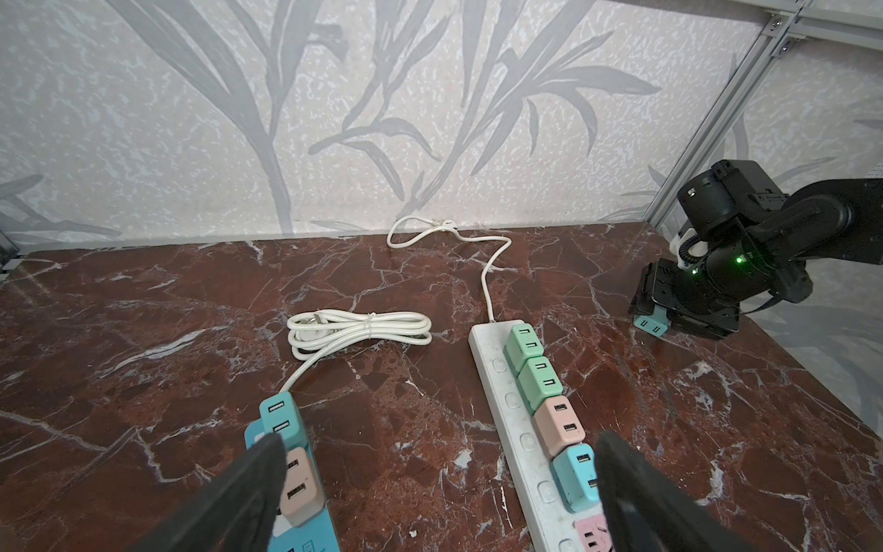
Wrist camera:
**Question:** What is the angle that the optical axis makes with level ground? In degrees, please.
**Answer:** 44

